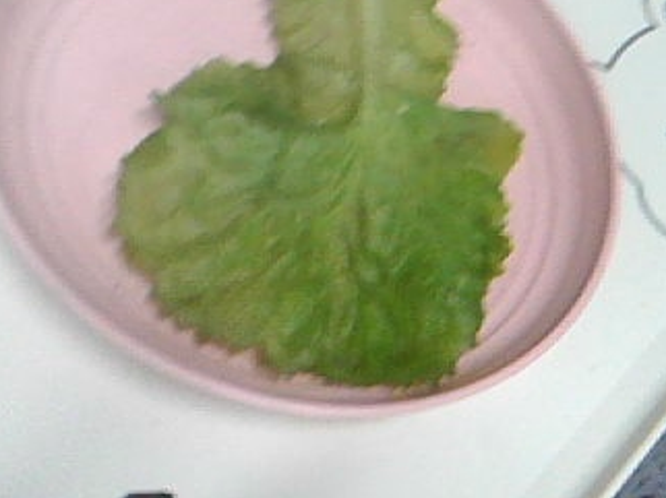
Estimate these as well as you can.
In camera coordinates, pixel (255,344) has a depth of 277 mm.
Looking through the camera, pixel (77,476) is about 269 mm away.
Measured point to point, pixel (487,187) and pixel (145,32) are 117 mm apart.
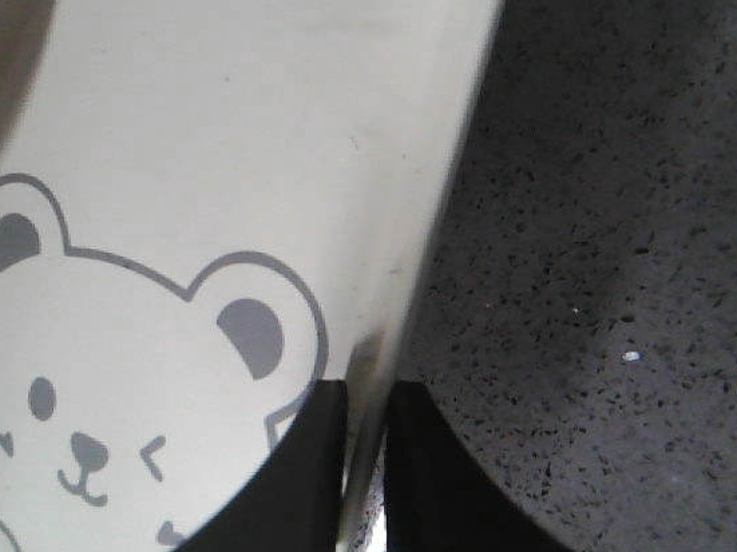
In camera coordinates, pixel (420,432) has a depth of 96 mm.
Looking through the camera, pixel (310,529) is about 73 mm away.
Measured point to point, pixel (420,432) and pixel (310,529) are 28 mm apart.
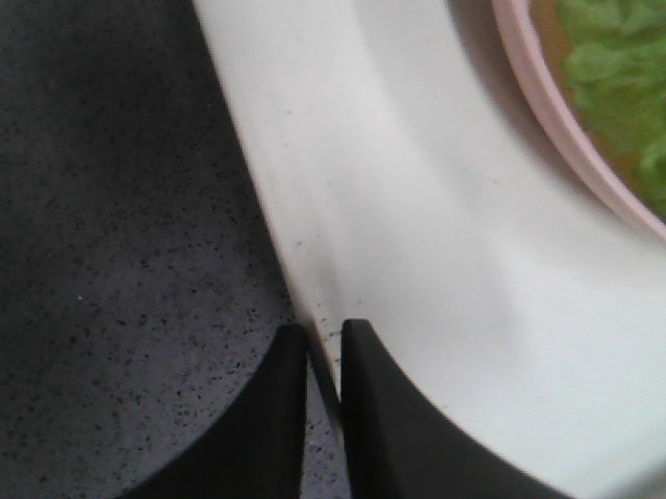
In camera coordinates, pixel (615,379) has a depth of 153 mm.
Looking through the camera, pixel (553,345) is about 151 mm away.
Measured point to point, pixel (615,379) and pixel (553,345) are 22 mm apart.
